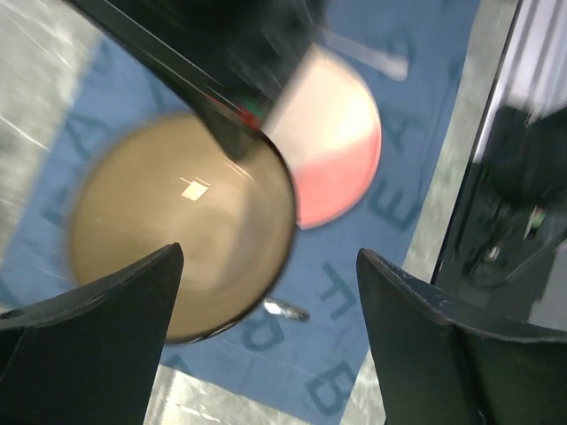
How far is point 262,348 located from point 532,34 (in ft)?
1.648

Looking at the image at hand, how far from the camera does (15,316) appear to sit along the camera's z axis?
0.075 metres

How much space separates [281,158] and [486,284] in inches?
12.91

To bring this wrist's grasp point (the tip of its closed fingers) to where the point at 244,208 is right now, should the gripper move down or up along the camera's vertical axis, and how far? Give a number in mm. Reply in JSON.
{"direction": "up", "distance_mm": 22}

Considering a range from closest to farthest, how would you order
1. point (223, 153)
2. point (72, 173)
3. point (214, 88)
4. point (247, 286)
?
point (214, 88) < point (247, 286) < point (223, 153) < point (72, 173)

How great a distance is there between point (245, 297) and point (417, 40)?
1.295ft

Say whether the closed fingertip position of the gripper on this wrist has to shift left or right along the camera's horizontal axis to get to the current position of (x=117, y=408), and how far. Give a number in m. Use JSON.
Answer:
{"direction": "left", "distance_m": 0.040}

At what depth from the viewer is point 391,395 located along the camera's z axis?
10.3 centimetres

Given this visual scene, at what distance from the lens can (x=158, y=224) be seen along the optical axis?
0.227 meters

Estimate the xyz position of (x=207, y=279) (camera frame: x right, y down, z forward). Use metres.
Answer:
(-0.046, 0.039, 0.212)

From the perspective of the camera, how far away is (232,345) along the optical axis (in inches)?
14.75

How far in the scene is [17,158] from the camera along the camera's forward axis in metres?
0.391

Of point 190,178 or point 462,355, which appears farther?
point 190,178

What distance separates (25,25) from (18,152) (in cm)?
15.5

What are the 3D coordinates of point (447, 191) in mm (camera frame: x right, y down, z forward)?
(195, -27, 406)

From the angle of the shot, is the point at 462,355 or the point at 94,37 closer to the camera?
the point at 462,355

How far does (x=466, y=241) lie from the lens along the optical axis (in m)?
0.394

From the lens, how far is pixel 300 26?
134mm

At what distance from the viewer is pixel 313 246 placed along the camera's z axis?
389 mm

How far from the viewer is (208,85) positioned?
120 millimetres

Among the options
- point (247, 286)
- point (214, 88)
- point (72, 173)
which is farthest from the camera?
point (72, 173)

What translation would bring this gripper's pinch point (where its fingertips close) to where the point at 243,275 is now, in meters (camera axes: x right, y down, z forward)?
(-0.017, 0.018, 0.052)

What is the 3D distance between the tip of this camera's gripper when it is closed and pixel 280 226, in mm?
44

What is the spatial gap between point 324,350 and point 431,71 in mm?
351

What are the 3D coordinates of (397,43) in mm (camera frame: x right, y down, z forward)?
(140, -208, 418)

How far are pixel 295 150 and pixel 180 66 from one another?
28.2 centimetres

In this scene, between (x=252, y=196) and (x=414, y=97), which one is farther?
(x=414, y=97)
